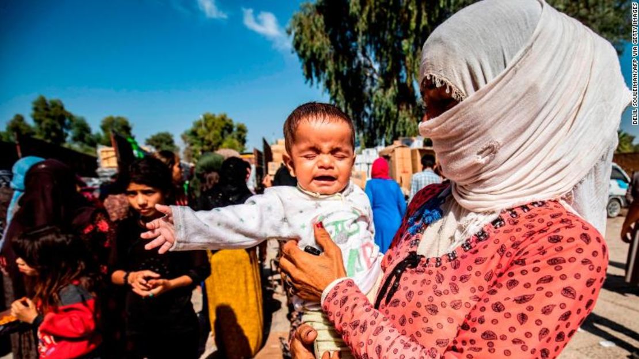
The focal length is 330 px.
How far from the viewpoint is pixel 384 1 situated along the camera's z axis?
46.2 feet

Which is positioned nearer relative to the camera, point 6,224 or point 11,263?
point 11,263

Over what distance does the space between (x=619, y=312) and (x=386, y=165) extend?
12.4ft

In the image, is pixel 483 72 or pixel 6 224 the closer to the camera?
pixel 483 72

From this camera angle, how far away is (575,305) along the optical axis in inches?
30.5

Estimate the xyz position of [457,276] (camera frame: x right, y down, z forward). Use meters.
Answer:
(0.40, 0.28, 0.96)

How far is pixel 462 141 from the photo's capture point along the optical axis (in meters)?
1.05

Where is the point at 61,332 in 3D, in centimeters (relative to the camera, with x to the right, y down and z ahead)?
(-169, 100, 214)

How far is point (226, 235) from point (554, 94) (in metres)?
1.18

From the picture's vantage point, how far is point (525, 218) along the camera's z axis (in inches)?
37.3

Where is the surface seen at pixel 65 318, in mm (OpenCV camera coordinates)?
(-1687, 927, 2182)

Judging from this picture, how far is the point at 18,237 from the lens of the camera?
2.34m

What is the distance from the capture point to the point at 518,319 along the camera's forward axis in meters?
0.79

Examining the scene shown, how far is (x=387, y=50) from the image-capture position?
14828 millimetres

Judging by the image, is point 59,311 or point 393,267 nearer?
point 393,267

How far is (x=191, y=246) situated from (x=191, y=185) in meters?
6.28

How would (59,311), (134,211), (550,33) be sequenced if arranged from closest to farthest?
(550,33) → (59,311) → (134,211)

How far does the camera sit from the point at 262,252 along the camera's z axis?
4766 mm

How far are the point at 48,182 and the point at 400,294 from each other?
11.1ft

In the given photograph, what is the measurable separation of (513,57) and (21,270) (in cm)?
317

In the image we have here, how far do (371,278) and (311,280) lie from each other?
0.96 ft

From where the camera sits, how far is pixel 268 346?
13.3 feet

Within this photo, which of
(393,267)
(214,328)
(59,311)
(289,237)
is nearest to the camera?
(393,267)
